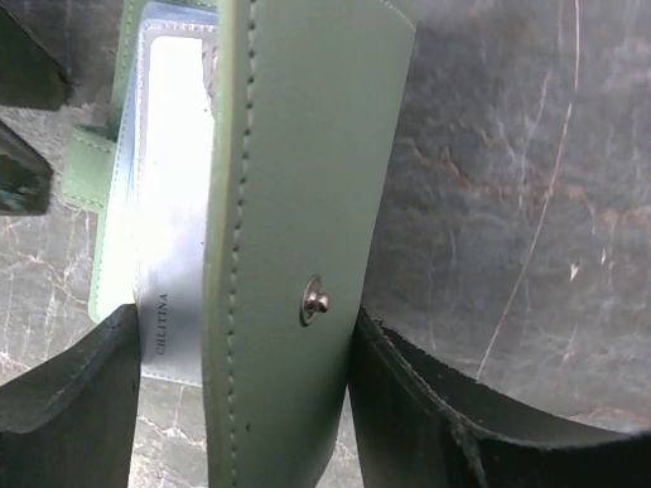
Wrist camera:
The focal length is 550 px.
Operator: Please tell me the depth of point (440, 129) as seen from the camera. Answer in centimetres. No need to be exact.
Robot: 15 cm
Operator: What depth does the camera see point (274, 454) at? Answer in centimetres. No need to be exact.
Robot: 11 cm
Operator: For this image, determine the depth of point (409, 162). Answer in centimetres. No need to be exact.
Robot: 15 cm
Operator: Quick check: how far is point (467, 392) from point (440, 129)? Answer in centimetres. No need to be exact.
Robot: 8 cm
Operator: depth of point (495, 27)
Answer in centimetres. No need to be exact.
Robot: 14 cm
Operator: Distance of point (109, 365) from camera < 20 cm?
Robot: yes
